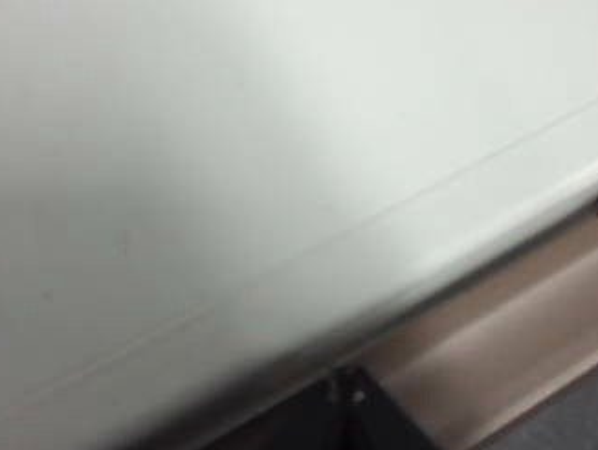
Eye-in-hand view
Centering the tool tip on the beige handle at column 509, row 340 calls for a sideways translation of 2.8 centimeters right.
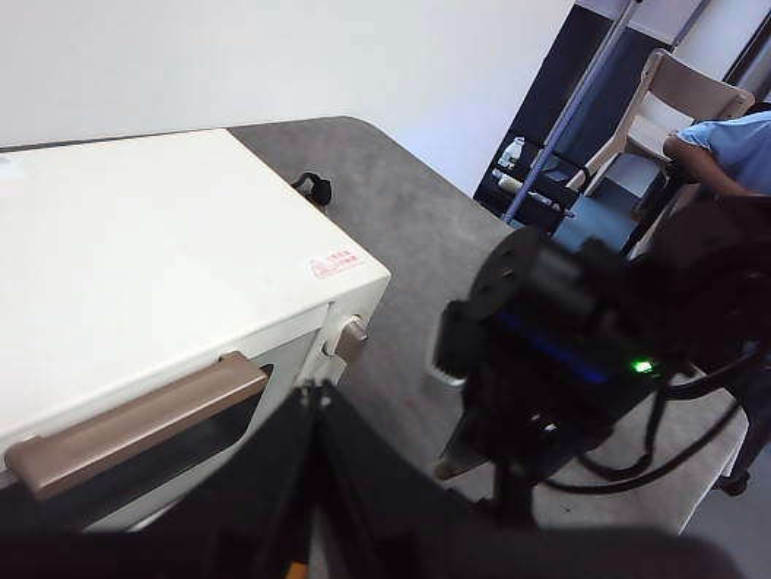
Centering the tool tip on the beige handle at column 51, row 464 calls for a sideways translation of 11.6 centimeters left.
